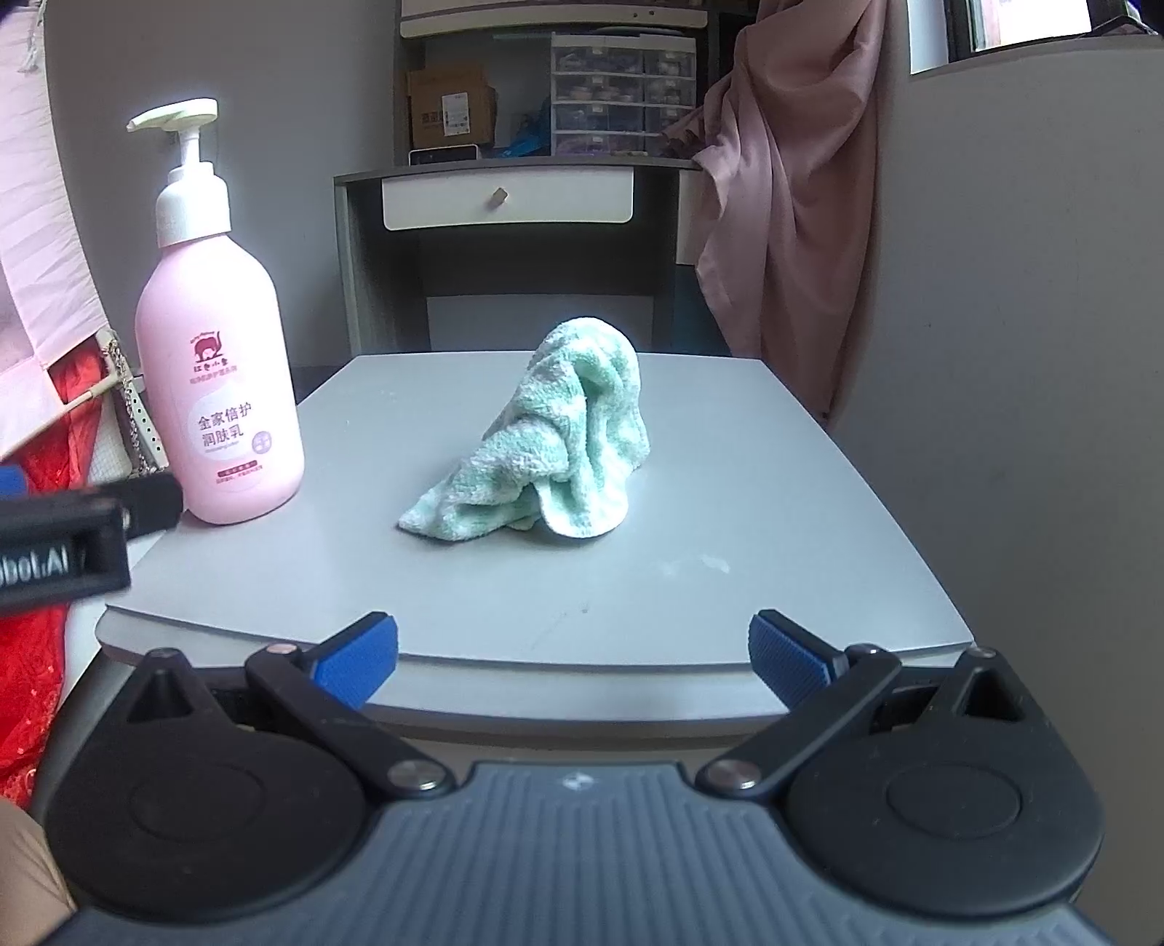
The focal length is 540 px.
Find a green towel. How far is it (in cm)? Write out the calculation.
Pixel: (559, 455)
Endpoints: (497, 419), (622, 520)
Size in the image = √((622 − 497)² + (520 − 419)²) = 161 px
Actual size ≈ 7.1 cm
Distance = focal length × actual size ÷ size in the image = 540 × 7.1 ÷ 161 = 23.8 cm
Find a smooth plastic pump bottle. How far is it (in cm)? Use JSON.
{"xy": [212, 349], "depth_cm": 19.6}
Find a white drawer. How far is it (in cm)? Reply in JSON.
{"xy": [491, 195], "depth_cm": 101.6}
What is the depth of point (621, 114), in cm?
114.0
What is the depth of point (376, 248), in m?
1.22
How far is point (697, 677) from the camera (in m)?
0.17
